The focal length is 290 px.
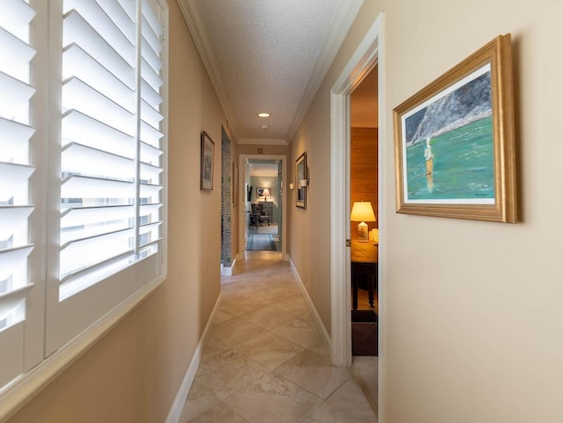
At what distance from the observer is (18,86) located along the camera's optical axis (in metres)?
0.54

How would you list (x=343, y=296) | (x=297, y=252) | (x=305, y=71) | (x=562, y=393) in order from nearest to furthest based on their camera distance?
(x=562, y=393)
(x=343, y=296)
(x=305, y=71)
(x=297, y=252)

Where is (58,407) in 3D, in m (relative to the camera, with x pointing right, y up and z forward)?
(-0.55, -0.48, 0.69)

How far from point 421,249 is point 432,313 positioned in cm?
23

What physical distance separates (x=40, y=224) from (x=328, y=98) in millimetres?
2314

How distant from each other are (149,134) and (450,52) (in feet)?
3.80

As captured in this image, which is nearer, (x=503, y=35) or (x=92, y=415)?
(x=503, y=35)

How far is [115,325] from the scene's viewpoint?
0.92 metres

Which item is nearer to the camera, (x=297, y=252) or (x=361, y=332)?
(x=361, y=332)

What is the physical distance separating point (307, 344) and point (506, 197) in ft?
7.52

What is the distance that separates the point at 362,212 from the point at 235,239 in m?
2.70

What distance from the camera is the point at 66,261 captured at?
0.73 meters

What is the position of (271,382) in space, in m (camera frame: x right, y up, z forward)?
(-0.07, -1.22, 2.04)

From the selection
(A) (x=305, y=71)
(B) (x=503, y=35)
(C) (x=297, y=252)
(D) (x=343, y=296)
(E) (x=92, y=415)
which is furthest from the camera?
(C) (x=297, y=252)

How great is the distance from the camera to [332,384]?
6.69 feet

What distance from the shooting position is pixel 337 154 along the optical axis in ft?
7.43

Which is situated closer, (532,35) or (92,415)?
(532,35)

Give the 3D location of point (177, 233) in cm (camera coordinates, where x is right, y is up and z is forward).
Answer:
(-62, -13, 169)

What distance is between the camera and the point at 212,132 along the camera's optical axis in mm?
2835

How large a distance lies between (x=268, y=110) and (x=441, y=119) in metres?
3.27

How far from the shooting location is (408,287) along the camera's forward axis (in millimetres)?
1169

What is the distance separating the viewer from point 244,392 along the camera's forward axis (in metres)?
1.92

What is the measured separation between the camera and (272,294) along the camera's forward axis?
3894 mm
